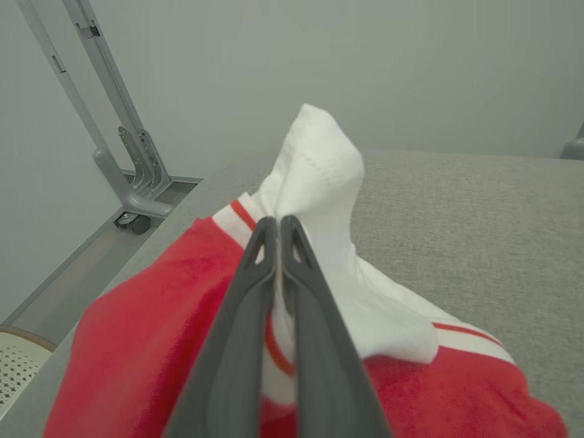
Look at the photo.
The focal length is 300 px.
### point column 583, row 283 further than 300 mm from cam
No

### Camera distance of point column 343, row 22 in mm?
About 504 mm from the camera.

### Let me know the depth of point column 426, row 45. [mm]
It's 495 mm away.

